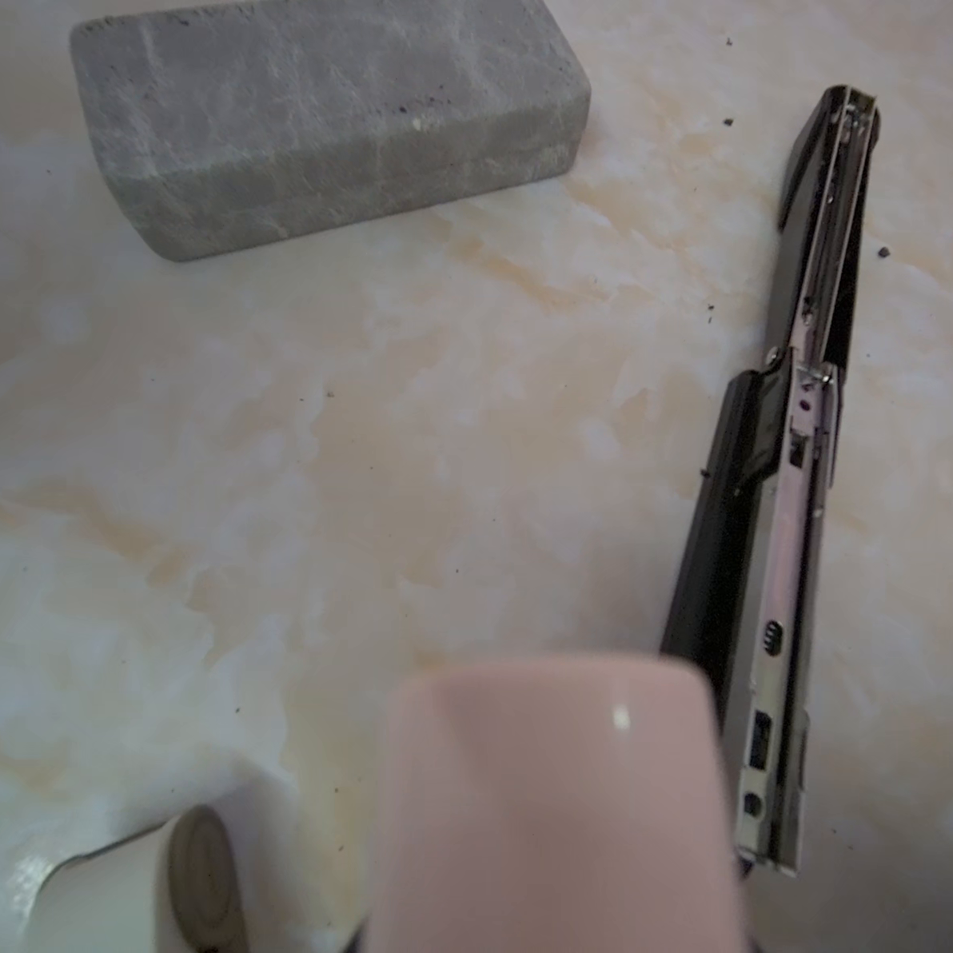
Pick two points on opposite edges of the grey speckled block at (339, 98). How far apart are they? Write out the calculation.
Actual span ≈ 15.6 cm
Opposite edges: (93, 150), (570, 50)
Apparent span = √((570 − 93)² + (150 − 50)²) = 487 px
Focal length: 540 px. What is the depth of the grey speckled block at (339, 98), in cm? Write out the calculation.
Distance = focal length × actual span / apparent span = 540 × 15.6 / 487 = 17.3 cm
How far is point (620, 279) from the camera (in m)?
0.210
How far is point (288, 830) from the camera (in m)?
0.133
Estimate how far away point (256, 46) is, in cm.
17.4
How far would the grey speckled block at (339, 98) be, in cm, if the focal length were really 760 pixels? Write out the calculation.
Distance = focal length × actual span / apparent span = 760 × 15.6 / 487 = 24.3 cm
